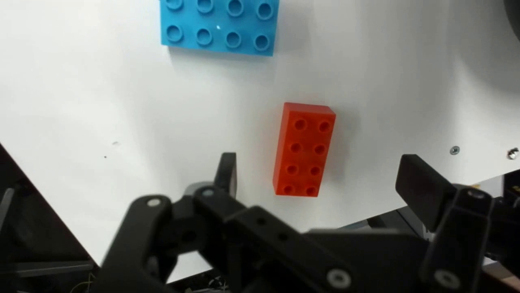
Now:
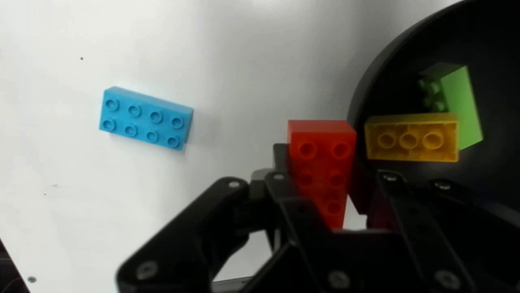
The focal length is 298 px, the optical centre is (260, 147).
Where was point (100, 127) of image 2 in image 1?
[163, 39]
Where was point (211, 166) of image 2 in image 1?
[307, 76]
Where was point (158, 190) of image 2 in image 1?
[243, 122]
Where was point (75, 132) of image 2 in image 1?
[128, 60]
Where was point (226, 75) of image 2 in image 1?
out of view
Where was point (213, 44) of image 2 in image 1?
out of view
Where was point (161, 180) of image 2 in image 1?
[246, 109]
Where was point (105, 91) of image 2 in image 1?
out of view
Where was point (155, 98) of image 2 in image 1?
out of view
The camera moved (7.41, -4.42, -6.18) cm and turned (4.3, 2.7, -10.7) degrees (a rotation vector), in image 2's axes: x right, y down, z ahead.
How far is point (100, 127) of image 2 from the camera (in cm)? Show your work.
In image 1: (163, 39)
Lens distortion: small
Without the rotation = (163, 39) rotated by (-4.3, -2.7, 10.7) degrees = (170, 45)
Shift in y = 45 - 127 = -82 px
Pixels from centre = 45 - 147 = -102 px
Depth = (focal length * move down - pixels from centre * move ahead) / shift = (298 * (-4.42) - (-102) * (-6.18)) / (-82) = (-1317.16 - 630.36) / (-82) = -1947.52 / (-82) = 23.8 cm
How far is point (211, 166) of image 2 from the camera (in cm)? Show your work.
In image 1: (307, 76)
Lens distortion: small
Without the rotation = (307, 76) rotated by (-4.3, -2.7, 10.7) degrees = (302, 108)
Shift in x = 302 - 211 = 91 px
Pixels from centre = 302 - 260 = 42 px
Depth = (focal length * move right - pixels from centre * move ahead) / shift = (298 * 7.41 - 42 * (-6.18)) / 91 = (2208.18 - (-259.56)) / 91 = 2467.74 / 91 = 27.1 cm
